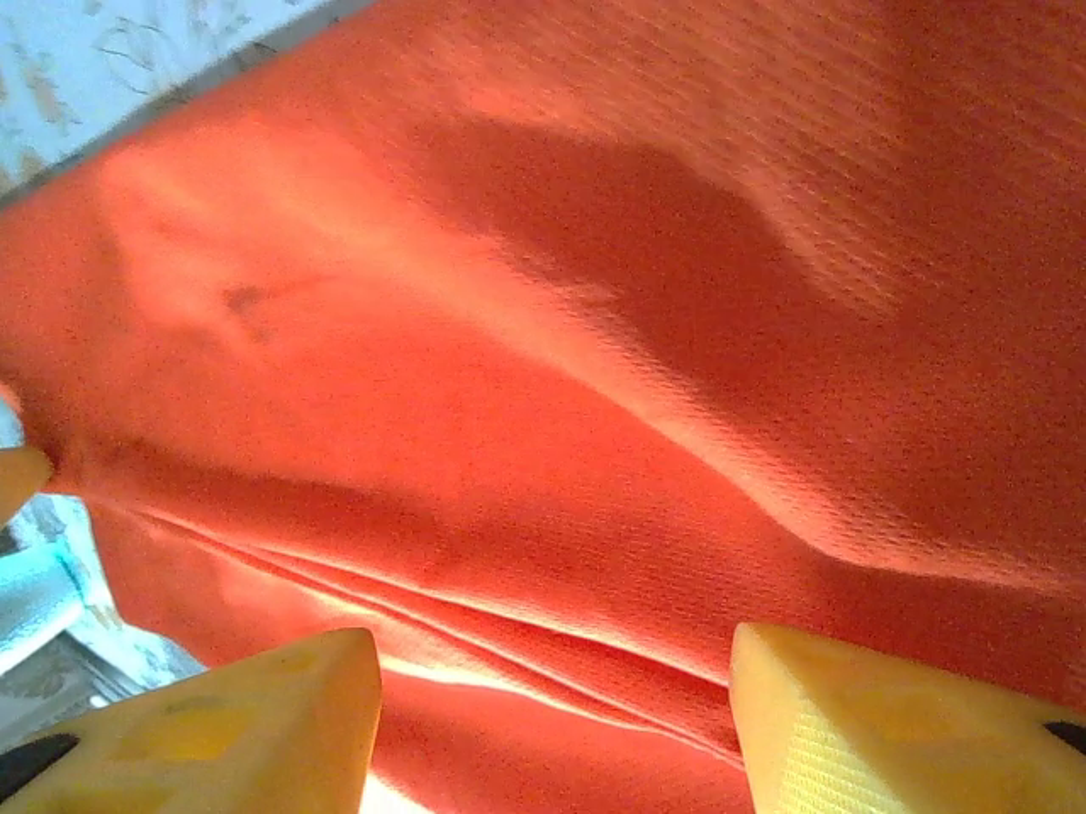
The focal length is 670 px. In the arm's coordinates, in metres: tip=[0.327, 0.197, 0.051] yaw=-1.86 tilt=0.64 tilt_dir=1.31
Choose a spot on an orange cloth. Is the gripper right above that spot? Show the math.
Orange cloth: at (545, 343)
Where the gripper would land: (678, 525)
Gap right in the image ≈ -0.026 m
Gap up in the image ≈ 0.032 m
Image right, in the arm's axes = (cos(yaw), sin(yaw)) = (cos(-1.86), sin(-1.86)) = (-0.285, -0.958)
Image up, in the arm's axes = (-sin(yaw), cos(yaw)) = (0.958, -0.285)
Move = gap right · image right + gap up · image up = -0.026 · (-0.285, -0.958) + 0.032 · (0.958, -0.285) = (0.038, 0.016) m
Target = tip + move = (0.327, 0.197) + (0.038, 0.016) = (0.365, 0.213) m
Distance to move = √(0.038² + 0.016²) = 0.041 m
Lined up (within 0.02 m)? 0.041 ≥ 0.02, so no
